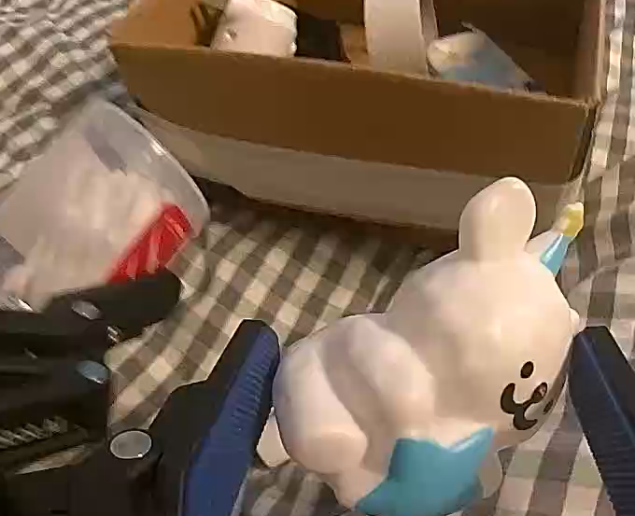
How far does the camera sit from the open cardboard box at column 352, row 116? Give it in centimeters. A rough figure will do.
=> Depth: 22 centimeters.
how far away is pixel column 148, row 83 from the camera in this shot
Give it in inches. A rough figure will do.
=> Roughly 10 inches from the viewpoint.
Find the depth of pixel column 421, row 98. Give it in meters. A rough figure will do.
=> 0.20 meters, roughly.
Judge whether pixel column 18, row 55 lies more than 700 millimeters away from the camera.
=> no
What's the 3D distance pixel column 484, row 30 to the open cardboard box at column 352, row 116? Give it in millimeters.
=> Straight line: 196 millimeters.
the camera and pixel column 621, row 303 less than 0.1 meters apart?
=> no
